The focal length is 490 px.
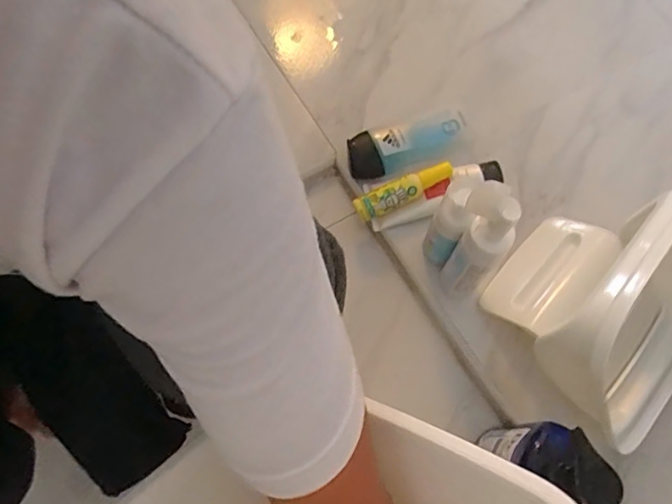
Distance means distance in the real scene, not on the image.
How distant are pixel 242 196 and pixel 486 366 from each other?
0.484 meters

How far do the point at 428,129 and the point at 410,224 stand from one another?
13.3 centimetres

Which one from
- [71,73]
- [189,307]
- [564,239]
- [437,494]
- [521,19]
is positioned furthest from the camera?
[521,19]

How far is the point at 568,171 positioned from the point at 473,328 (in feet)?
1.009

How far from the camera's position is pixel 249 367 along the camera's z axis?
18.9 cm

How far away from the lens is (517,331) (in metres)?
0.548

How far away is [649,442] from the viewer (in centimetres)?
57.5

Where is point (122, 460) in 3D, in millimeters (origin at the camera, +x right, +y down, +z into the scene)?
(-144, 141, 347)

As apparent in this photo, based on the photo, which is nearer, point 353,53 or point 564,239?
point 564,239

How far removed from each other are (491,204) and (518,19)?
46.2cm

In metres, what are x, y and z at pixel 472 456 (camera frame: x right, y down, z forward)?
(0.075, 0.112, 0.266)

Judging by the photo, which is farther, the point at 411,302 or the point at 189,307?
the point at 411,302

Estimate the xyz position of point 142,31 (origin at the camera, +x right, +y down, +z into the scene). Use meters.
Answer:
(-0.047, -0.054, 0.125)

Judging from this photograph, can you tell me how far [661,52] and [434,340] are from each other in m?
0.626

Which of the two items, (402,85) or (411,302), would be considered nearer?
(411,302)

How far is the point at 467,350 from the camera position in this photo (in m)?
0.584

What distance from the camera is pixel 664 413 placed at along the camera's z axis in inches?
22.75

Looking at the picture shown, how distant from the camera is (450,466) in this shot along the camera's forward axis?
283 millimetres

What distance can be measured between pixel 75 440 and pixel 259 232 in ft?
0.883

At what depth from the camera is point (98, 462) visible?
13.66 inches

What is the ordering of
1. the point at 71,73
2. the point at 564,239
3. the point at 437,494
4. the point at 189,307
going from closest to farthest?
the point at 71,73 → the point at 189,307 → the point at 437,494 → the point at 564,239

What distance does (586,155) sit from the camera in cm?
69.2

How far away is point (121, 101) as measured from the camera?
130 millimetres
